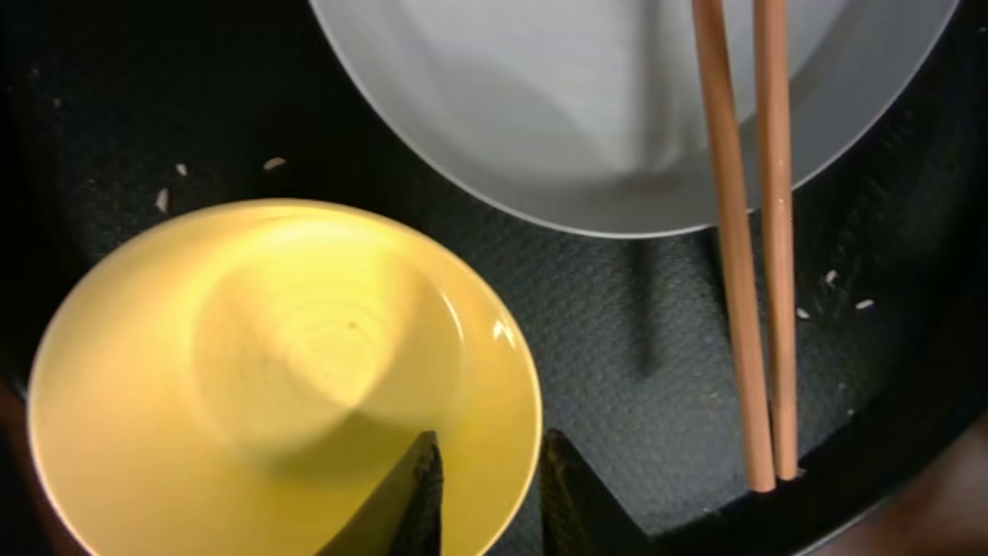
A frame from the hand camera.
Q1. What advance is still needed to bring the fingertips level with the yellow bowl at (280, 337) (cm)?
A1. 6.5 cm.

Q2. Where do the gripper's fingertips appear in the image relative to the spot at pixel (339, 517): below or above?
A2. Above.

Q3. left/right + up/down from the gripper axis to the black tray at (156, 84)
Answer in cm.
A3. 9.4 cm to the left, 6.0 cm up.

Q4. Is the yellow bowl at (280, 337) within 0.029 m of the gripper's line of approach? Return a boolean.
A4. False

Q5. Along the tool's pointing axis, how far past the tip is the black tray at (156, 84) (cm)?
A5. 7.8 cm.

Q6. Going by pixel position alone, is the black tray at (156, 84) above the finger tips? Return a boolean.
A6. True.

